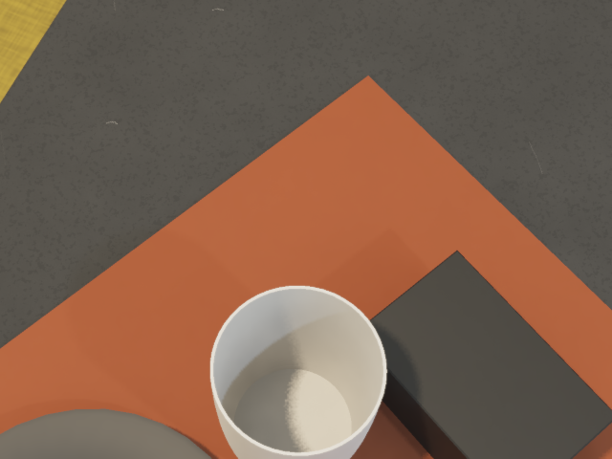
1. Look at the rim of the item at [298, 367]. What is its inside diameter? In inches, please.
about 3 inches
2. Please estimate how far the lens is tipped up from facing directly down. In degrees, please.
about 25 deg
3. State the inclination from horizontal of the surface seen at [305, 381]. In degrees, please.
about 0 deg
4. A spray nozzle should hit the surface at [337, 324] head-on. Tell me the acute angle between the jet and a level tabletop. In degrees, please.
about 1 deg
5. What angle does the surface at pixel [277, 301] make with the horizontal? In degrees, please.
about 90 deg
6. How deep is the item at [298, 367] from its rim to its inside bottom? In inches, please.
about 4 inches
